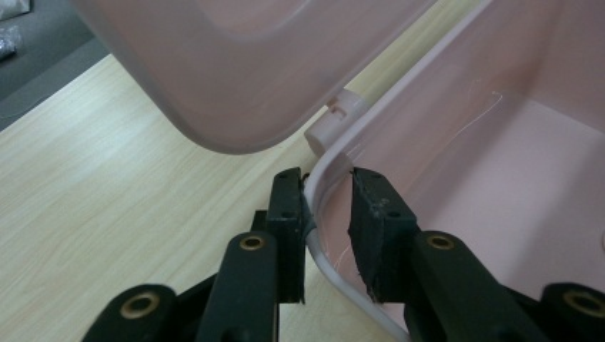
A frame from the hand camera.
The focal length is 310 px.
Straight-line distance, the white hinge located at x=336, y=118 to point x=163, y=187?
18.7 cm.
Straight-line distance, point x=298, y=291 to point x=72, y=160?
27.8 cm.
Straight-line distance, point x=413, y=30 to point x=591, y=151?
16.9 cm.
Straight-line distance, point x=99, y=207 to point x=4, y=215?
8.1 cm.
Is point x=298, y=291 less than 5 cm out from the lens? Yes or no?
No.
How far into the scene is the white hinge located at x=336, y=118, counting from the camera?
10.1 cm.
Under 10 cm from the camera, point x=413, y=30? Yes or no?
No.
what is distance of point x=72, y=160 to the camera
26.7 cm.
